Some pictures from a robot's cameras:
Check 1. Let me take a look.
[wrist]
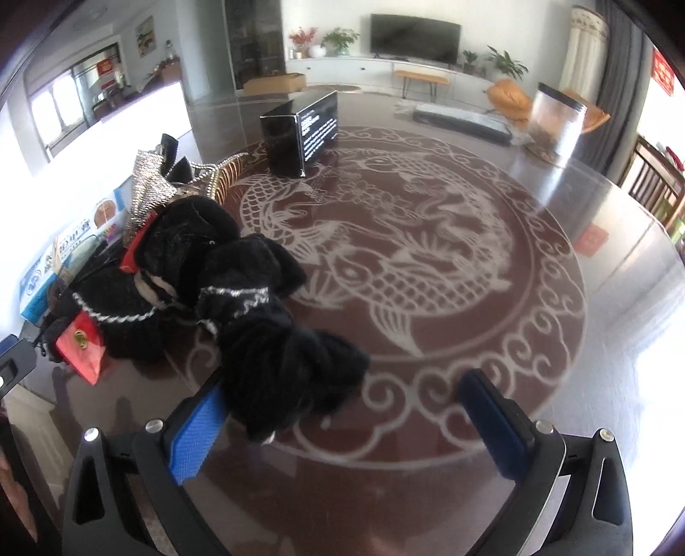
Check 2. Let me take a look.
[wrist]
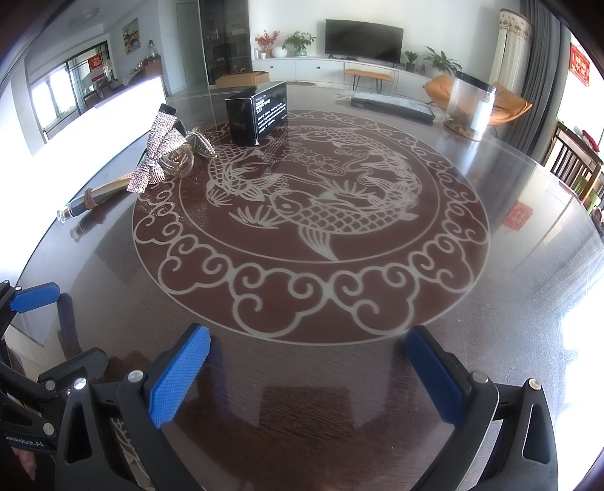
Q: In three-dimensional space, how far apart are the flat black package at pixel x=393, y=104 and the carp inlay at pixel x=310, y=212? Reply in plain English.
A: As the crow flies, the flat black package at pixel x=393, y=104 to the carp inlay at pixel x=310, y=212 is 33.3 centimeters.
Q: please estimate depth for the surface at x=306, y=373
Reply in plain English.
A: From the lens, the surface at x=306, y=373 is about 10.4 centimeters away.
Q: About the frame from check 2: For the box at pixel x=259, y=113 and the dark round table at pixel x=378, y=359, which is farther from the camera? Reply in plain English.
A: For the box at pixel x=259, y=113 versus the dark round table at pixel x=378, y=359, the deeper object is the box.
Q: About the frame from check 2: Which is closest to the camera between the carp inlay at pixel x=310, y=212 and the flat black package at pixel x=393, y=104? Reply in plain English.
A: Checking the carp inlay at pixel x=310, y=212 against the flat black package at pixel x=393, y=104, the one with less depth is the carp inlay.
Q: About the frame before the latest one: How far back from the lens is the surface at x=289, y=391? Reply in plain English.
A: The depth of the surface at x=289, y=391 is 8.5 centimeters.
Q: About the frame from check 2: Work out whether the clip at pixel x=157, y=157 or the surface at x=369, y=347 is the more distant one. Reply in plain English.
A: When the clip at pixel x=157, y=157 and the surface at x=369, y=347 are compared by camera distance, the farther is the clip at pixel x=157, y=157.
